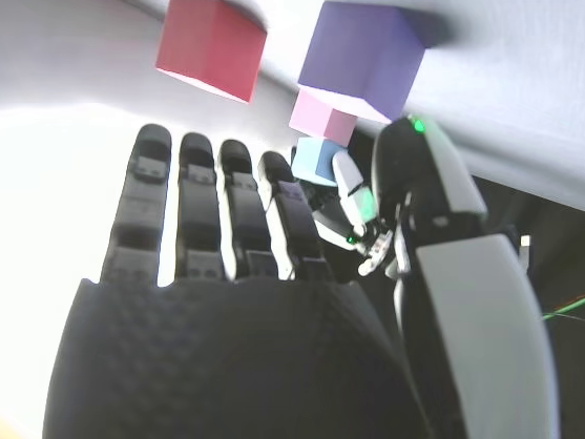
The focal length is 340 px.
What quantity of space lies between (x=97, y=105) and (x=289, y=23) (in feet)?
0.852

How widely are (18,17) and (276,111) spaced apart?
1.168ft

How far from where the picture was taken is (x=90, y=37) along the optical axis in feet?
1.190

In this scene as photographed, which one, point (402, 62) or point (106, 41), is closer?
point (402, 62)

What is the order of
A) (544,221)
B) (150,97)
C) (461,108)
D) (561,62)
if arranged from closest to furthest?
(561,62)
(461,108)
(150,97)
(544,221)

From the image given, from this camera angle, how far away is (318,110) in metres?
0.457

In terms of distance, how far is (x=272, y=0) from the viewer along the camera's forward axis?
223 mm

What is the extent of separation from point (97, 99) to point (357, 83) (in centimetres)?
33.5

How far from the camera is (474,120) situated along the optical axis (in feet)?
1.061

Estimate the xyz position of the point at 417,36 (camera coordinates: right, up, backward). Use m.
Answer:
(0.074, 0.108, -0.196)

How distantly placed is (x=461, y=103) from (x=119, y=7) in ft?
1.204

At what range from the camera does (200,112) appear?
0.488 m

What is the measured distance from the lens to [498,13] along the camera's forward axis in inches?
5.58

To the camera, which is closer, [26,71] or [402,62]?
[402,62]

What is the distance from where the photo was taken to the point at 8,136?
1.127 feet

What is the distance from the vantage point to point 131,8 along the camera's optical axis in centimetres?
37.8

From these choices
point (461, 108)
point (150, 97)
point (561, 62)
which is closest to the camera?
point (561, 62)

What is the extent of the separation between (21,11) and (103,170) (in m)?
0.173

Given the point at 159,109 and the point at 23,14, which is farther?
the point at 159,109

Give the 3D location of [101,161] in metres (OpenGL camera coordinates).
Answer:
(-0.232, 0.071, -0.415)

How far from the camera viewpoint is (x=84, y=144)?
395mm

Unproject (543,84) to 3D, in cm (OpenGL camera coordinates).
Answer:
(14.9, 8.1, -18.8)

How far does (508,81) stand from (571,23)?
0.270 ft
